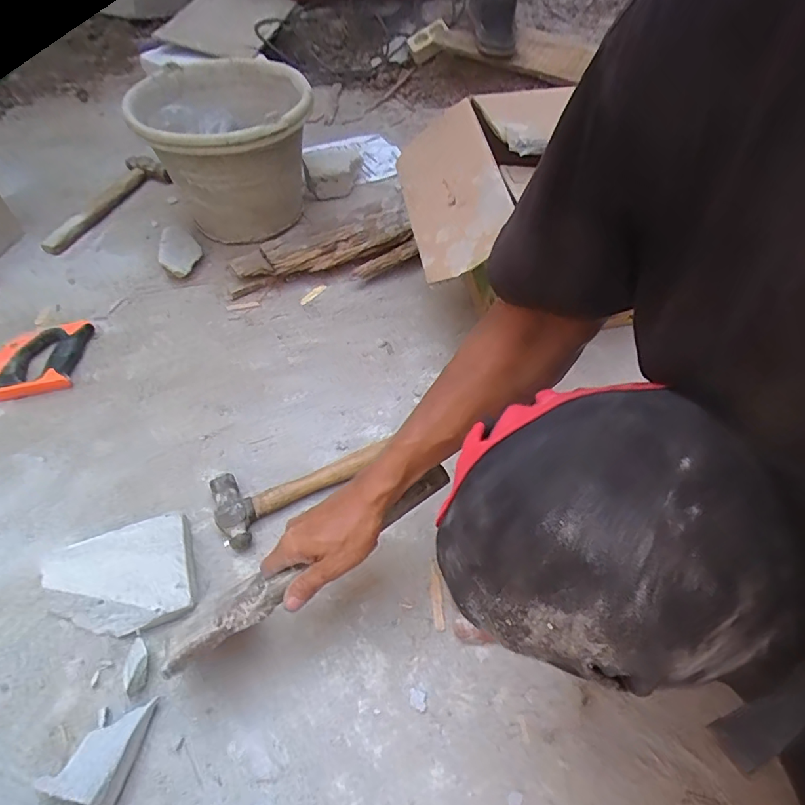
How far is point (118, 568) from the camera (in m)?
0.547
